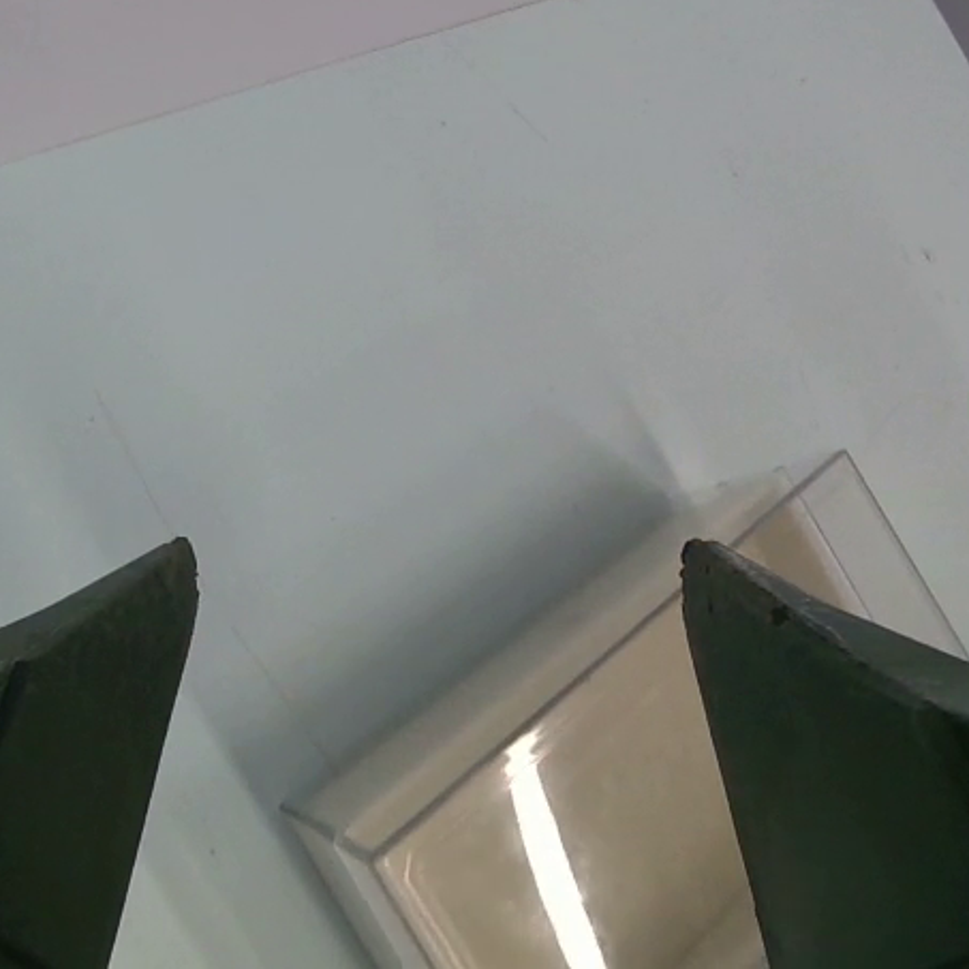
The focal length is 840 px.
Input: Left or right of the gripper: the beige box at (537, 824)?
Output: right
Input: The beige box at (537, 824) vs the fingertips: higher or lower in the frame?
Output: lower
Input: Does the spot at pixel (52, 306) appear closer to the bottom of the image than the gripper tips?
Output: no
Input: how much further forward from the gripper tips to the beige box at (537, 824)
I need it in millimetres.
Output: 7 millimetres
